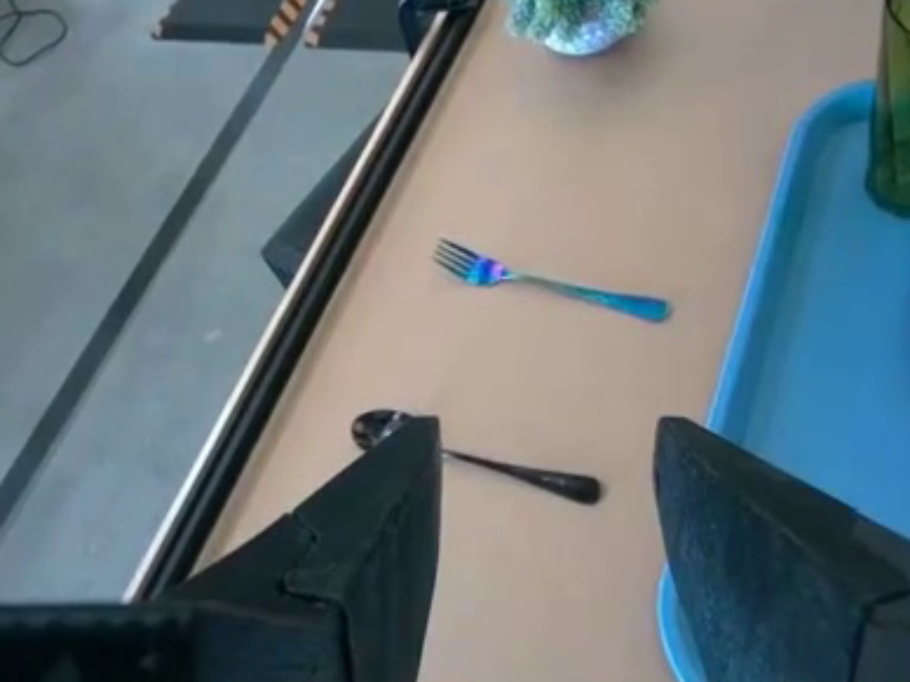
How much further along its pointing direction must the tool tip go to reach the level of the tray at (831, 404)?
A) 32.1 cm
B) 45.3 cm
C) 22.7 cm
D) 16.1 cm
A) 32.1 cm
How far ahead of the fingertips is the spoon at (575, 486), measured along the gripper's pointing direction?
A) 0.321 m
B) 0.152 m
A) 0.321 m
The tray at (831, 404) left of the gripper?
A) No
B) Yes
A) No
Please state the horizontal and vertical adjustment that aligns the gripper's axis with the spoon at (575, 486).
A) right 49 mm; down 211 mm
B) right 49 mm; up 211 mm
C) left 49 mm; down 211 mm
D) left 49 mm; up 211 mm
A) right 49 mm; down 211 mm
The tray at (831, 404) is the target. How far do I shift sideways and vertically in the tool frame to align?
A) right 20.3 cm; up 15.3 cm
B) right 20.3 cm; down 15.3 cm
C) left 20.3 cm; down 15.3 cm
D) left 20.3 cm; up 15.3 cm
B) right 20.3 cm; down 15.3 cm
